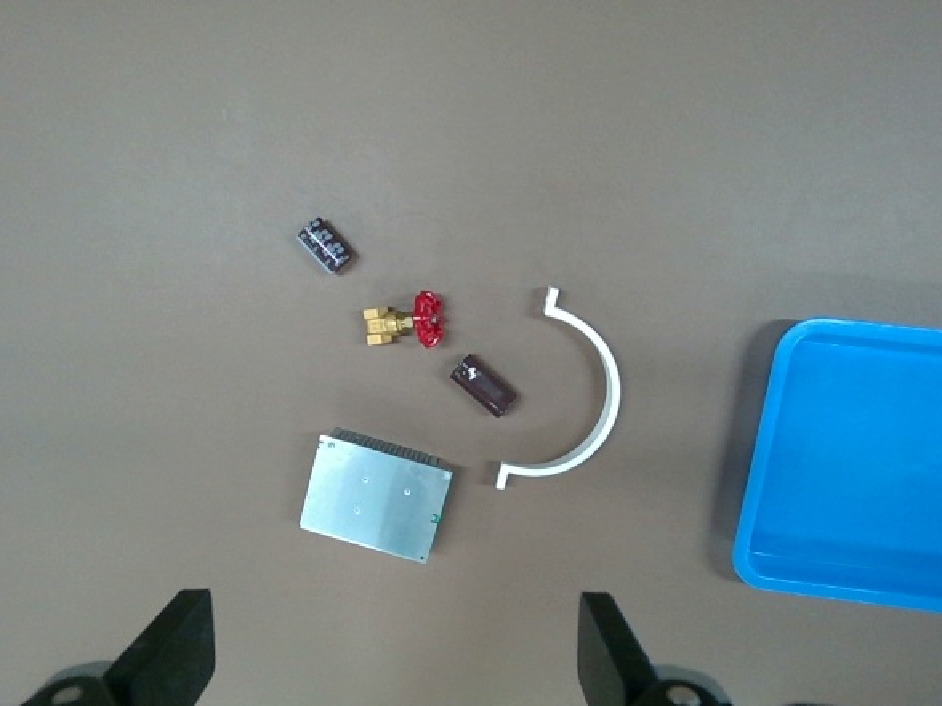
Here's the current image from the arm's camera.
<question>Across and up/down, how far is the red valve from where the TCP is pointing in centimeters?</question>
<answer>0.3 right, 9.7 up</answer>
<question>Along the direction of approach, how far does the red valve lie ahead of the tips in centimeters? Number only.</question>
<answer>40.2</answer>
